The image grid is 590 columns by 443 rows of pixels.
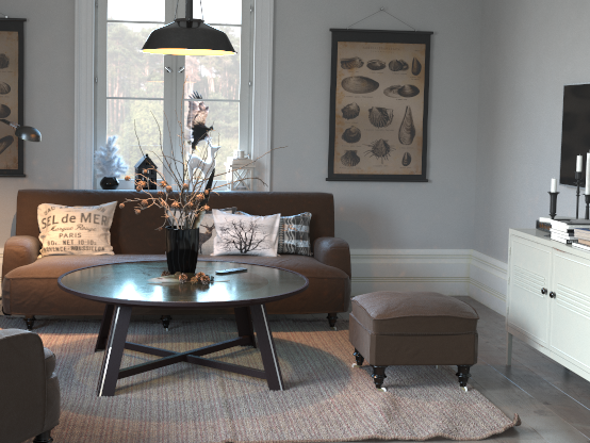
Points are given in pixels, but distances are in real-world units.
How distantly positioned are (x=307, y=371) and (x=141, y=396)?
95 cm

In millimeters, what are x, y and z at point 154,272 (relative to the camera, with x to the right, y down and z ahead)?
(-762, 274, 5128)

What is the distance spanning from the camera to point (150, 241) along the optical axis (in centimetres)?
632

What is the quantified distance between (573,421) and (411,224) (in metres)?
3.08

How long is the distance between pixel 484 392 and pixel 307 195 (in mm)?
2229

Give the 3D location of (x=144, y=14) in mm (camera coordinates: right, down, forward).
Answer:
(-1104, -1517, 6833)

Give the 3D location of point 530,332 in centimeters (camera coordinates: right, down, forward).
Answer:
(122, 57, 494)

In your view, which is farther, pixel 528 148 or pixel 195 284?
pixel 528 148

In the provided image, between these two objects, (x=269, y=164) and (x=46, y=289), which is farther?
(x=269, y=164)

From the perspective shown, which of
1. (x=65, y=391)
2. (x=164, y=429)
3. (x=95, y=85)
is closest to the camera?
(x=164, y=429)

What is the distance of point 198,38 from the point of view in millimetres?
4600

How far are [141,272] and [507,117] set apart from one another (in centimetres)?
296

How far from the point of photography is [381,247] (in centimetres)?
725

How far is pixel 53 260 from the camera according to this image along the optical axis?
5754mm

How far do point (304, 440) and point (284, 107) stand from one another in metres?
3.54

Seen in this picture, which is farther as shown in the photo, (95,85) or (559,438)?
(95,85)

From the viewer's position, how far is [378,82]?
7.06 metres

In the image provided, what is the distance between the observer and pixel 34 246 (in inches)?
234

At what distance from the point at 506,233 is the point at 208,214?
6.92ft

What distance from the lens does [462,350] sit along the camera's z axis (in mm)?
4654

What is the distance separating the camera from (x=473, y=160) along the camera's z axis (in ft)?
23.9

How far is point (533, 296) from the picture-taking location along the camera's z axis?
4914 mm

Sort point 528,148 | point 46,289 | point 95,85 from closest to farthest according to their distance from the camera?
point 46,289 < point 528,148 < point 95,85
